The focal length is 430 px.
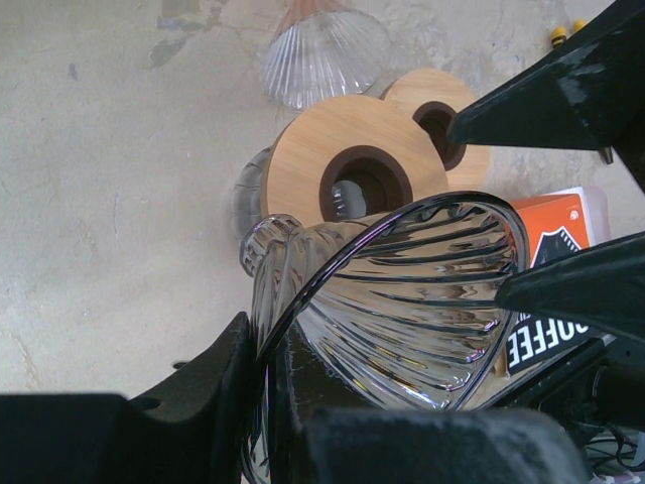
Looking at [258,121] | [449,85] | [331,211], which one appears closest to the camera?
[331,211]

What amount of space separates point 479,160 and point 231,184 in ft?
0.743

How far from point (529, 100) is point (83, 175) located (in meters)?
0.260

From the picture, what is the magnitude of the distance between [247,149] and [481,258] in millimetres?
213

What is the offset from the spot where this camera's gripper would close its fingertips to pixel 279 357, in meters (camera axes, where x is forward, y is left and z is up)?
(-0.048, -0.009, -0.001)

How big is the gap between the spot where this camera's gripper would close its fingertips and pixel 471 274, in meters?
0.079

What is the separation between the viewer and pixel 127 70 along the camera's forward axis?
29.1 centimetres

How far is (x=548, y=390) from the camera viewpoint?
0.450 metres

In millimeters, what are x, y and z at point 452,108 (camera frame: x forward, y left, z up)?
(392, -113, 118)

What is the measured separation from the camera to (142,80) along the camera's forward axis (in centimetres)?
29.5

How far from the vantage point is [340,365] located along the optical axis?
0.170 meters

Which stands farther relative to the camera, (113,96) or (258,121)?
(258,121)

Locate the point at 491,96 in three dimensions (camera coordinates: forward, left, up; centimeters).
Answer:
(19.1, -7.2, 6.2)

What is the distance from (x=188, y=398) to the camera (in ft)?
0.244

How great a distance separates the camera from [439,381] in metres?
0.177

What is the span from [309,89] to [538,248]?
0.238 meters

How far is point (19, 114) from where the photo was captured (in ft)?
0.849

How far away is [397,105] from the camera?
1.202 feet

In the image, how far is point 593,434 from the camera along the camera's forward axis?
1.476 ft

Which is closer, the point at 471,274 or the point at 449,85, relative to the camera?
the point at 471,274

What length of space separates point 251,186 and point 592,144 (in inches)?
8.30

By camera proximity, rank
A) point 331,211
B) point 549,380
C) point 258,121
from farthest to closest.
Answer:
point 549,380, point 258,121, point 331,211

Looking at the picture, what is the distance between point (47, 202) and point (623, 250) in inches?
11.65

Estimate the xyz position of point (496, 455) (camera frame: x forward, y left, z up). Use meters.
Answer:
(0.033, -0.013, -0.016)

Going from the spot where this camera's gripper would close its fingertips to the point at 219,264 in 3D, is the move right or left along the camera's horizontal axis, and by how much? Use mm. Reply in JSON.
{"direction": "left", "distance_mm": 57}

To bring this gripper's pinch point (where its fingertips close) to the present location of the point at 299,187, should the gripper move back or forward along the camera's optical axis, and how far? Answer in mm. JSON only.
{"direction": "forward", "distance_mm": 83}

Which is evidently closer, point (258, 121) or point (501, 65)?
point (258, 121)
